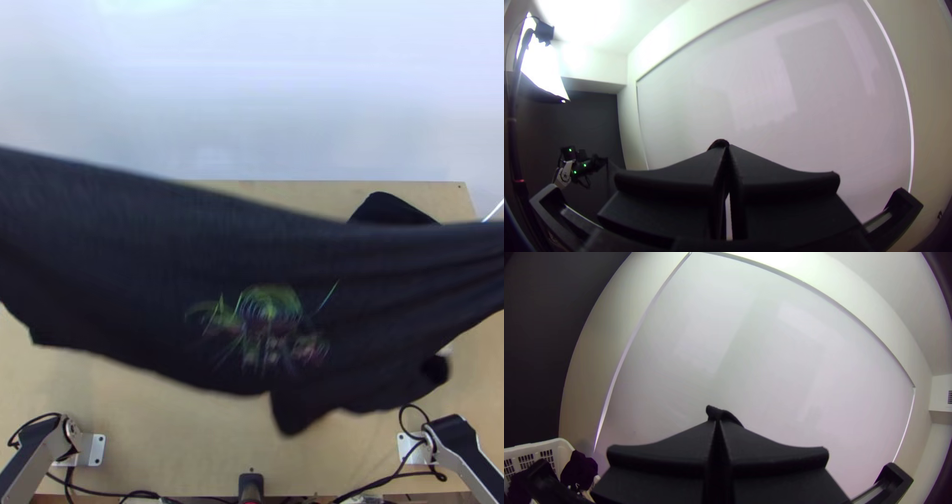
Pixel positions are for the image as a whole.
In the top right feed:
The distance from the camera to point (704, 60) comes out to 96.3 cm.
From the lens, point (865, 116) is about 52.7 cm away.
Point (625, 92) sits deeper in the scene than point (683, 131), by 46.5 cm.
Looking through the camera, point (699, 110) is about 96.6 cm away.
